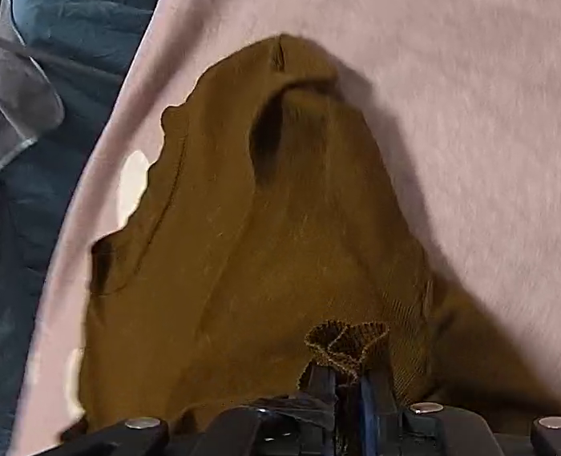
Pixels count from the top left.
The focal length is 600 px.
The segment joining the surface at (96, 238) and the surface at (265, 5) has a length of 29.0 cm.
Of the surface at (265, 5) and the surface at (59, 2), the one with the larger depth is the surface at (59, 2).
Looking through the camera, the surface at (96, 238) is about 52.1 cm away.
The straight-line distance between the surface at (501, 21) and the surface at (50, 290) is 54.1 cm.
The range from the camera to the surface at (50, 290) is 59.7 cm.
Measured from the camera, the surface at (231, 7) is 34.4 cm away.
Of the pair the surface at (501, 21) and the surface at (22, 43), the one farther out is the surface at (22, 43).
